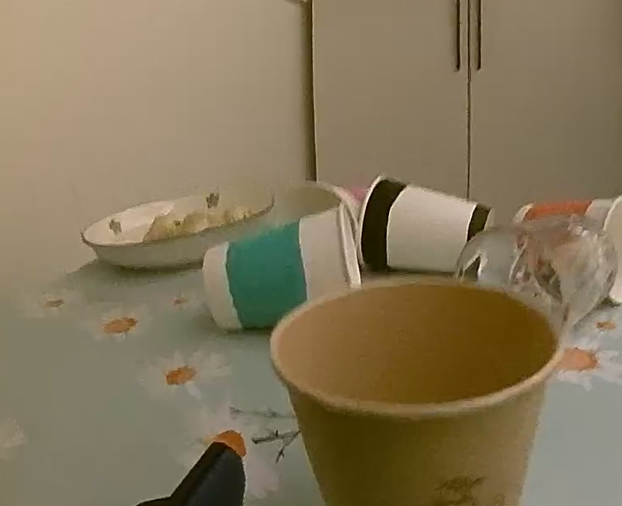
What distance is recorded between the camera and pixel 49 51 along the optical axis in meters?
0.732

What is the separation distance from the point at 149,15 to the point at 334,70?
31.73 inches

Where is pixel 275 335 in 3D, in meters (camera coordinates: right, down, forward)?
(-0.009, 0.020, 0.128)

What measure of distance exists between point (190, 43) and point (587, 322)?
1062mm

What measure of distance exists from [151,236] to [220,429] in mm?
316

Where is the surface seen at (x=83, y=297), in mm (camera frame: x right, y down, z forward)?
(-203, 33, 431)

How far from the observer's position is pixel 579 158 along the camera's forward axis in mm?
1433

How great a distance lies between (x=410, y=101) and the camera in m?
1.579

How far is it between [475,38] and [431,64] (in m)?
0.159

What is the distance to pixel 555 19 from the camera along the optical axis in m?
1.342

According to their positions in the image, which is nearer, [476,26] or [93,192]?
[93,192]

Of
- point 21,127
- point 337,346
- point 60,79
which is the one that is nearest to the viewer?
point 337,346

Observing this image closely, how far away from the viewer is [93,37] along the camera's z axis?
82.0cm

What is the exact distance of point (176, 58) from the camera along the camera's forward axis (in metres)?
1.061

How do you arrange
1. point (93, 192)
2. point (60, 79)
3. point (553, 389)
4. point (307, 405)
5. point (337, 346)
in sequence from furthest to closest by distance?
point (93, 192) → point (60, 79) → point (553, 389) → point (337, 346) → point (307, 405)

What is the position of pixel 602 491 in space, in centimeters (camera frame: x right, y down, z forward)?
(10.6, 9.0, 15.9)

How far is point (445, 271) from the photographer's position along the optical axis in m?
0.382

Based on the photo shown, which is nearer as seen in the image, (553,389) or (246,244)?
(553,389)

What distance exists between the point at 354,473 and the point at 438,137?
1.577 m

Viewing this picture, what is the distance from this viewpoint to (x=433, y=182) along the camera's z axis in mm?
1627

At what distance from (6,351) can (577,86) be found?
61.18 inches

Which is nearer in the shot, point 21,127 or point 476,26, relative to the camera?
point 21,127

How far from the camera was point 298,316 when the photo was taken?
0.454 feet
